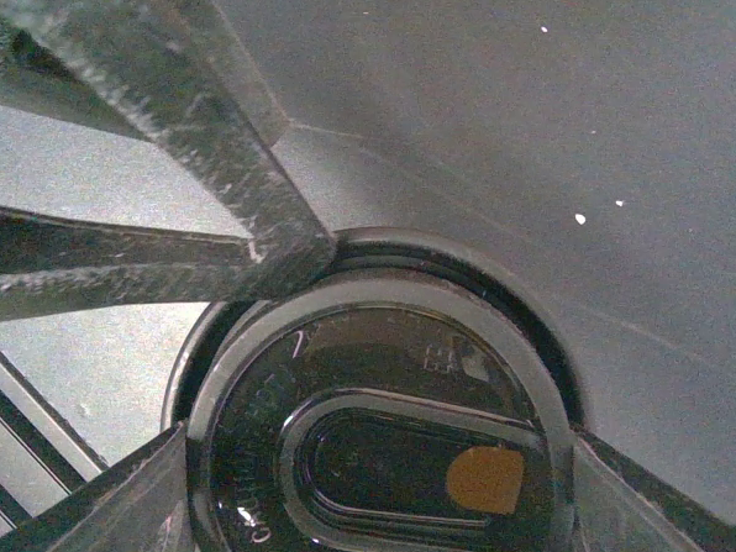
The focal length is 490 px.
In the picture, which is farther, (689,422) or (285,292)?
(689,422)

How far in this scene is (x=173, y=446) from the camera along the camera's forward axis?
0.259 feet

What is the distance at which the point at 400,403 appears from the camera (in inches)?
3.39

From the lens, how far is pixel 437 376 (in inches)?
3.36

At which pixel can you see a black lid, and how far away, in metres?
[376, 464], 0.088 metres

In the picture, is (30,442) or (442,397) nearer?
(442,397)

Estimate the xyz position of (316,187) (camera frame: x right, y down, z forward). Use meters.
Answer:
(-0.022, -0.038, 0.205)

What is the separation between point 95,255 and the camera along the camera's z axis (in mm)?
71

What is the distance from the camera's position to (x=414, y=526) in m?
0.087

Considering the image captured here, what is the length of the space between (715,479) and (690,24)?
19.2cm

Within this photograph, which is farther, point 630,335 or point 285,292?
point 630,335

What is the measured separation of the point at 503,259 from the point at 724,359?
10.4cm

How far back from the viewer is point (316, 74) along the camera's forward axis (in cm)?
20.3

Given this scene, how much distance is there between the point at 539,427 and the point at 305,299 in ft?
0.147

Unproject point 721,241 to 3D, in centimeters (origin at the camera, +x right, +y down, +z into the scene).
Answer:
(14.9, -1.5, 20.4)

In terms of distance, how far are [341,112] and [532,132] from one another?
0.264 feet

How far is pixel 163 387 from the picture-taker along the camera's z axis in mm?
208

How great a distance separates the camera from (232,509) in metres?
0.086
